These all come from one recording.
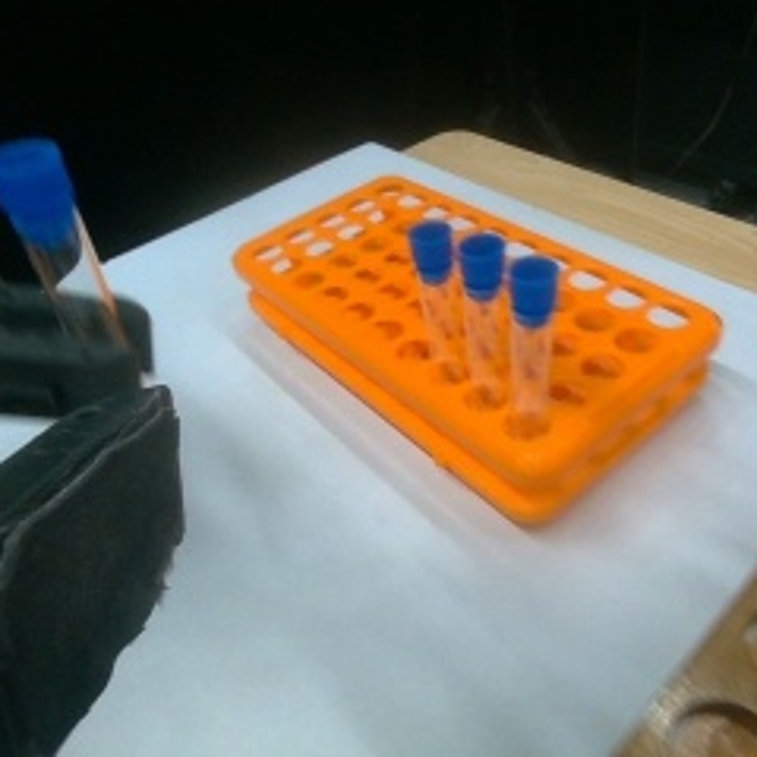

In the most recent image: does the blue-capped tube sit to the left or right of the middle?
left
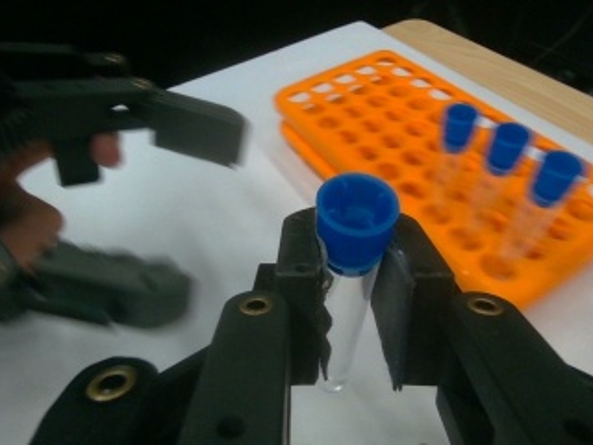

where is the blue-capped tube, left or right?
right
